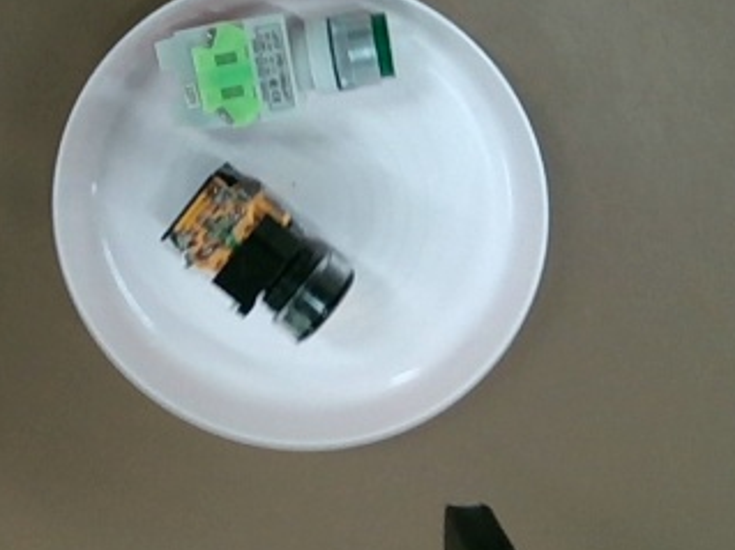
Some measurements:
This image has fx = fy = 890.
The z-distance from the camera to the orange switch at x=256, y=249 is 32.3 cm.
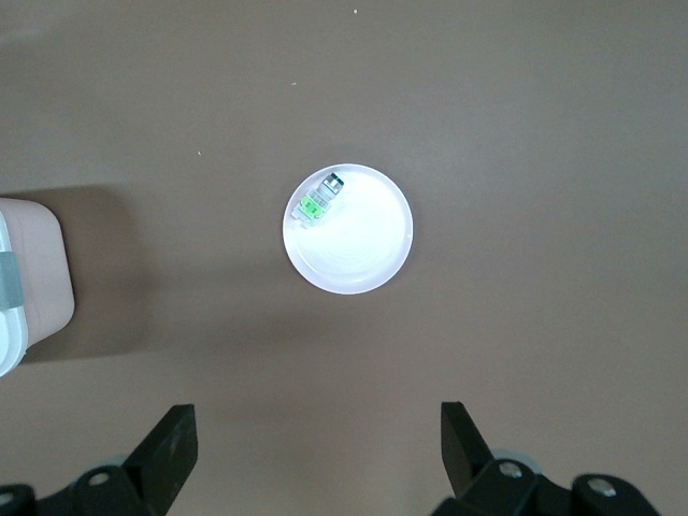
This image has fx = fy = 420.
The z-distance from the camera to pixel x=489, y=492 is 9.5 cm.
